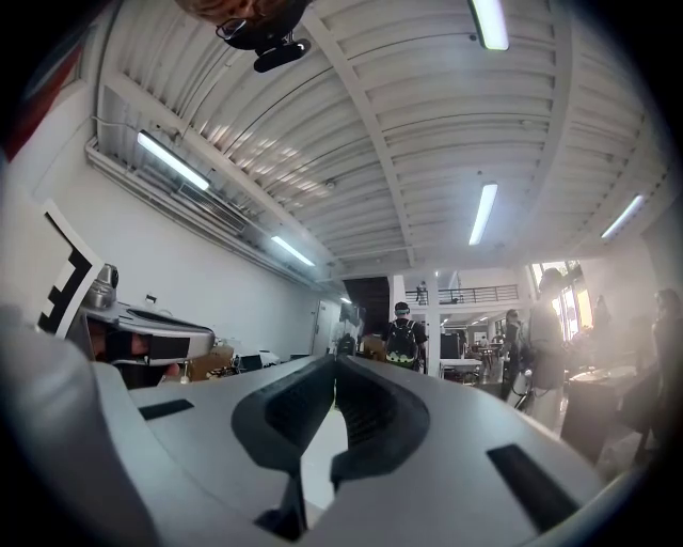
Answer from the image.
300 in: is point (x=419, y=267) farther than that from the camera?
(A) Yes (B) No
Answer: B
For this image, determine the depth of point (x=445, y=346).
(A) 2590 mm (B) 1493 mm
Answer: A
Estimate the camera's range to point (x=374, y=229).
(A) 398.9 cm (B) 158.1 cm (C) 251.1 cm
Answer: C
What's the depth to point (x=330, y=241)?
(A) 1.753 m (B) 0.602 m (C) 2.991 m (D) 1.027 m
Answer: C
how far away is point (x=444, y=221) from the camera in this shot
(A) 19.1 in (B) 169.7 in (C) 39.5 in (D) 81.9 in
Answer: D
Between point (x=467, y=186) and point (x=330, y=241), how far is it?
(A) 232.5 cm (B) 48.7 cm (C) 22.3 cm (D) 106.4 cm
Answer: A
